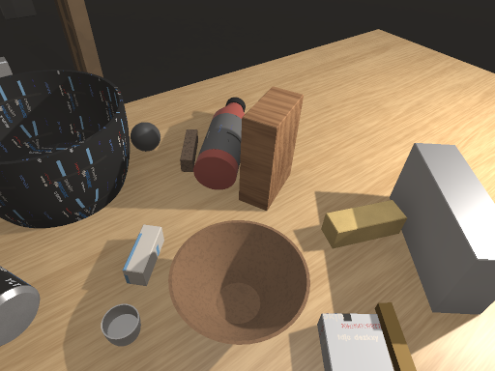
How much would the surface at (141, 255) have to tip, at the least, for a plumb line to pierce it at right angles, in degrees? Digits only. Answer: 0
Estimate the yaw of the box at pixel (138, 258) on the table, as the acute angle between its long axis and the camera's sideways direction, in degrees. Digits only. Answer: 83
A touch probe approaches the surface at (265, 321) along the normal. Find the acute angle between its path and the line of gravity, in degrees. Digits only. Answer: 52
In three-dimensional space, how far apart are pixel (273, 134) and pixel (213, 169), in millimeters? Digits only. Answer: 103
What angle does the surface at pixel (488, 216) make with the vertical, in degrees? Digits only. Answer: 90
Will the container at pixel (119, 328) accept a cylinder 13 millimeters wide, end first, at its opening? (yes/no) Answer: Yes
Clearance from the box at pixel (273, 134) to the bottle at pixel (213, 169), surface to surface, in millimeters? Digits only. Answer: 9
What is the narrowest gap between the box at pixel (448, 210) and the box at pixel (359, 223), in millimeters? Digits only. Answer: 4
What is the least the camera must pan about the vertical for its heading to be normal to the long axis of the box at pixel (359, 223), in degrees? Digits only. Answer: 17
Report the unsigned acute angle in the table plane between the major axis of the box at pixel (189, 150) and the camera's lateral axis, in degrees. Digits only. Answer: 90
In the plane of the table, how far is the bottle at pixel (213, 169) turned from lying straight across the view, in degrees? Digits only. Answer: 82
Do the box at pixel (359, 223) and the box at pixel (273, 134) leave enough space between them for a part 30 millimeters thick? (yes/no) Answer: Yes
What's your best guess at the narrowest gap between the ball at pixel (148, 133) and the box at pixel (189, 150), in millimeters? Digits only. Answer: 33
